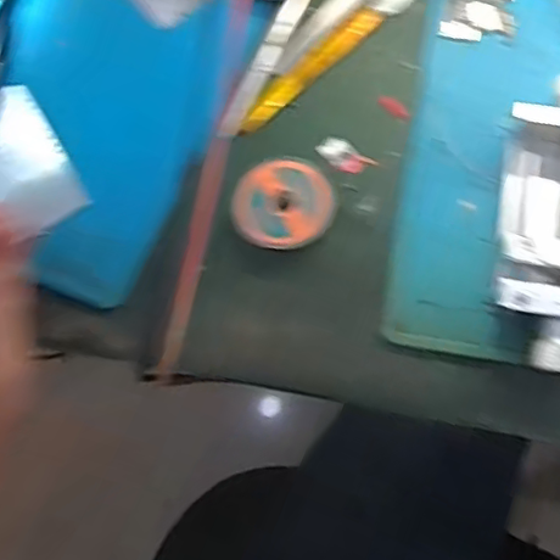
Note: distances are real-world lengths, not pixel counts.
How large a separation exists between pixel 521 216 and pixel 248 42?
0.556 ft

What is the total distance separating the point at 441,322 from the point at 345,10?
17.5cm

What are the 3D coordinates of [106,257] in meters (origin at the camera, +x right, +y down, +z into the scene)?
(-0.081, -0.013, 0.349)

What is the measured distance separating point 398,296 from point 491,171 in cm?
7.7

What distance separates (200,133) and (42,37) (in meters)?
0.10

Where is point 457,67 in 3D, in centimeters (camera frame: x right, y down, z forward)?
(9.3, -11.2, 33.9)

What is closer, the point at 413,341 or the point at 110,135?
the point at 413,341

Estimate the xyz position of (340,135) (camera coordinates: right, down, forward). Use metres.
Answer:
(0.031, -0.076, 0.350)

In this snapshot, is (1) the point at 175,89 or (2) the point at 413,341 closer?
(2) the point at 413,341

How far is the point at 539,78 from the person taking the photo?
1.072 feet

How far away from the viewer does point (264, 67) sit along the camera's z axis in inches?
13.93

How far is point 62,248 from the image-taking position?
0.35 m

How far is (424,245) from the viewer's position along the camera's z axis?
325 mm

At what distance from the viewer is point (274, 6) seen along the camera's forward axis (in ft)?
1.17

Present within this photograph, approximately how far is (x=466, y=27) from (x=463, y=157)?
0.08 m

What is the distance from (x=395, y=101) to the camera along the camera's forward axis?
34.3 centimetres

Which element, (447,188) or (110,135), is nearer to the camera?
(447,188)

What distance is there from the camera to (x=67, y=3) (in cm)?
37.7

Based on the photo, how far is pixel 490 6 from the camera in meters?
0.34

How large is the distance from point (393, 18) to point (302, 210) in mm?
120

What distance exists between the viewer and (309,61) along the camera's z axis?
354mm
